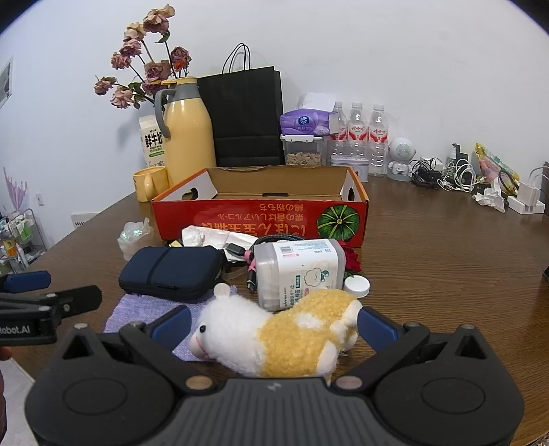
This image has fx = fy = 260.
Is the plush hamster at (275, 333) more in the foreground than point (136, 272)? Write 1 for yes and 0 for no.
1
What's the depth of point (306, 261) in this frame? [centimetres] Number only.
22.7
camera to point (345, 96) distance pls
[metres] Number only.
0.662
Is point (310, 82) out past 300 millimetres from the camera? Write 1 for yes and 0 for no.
1
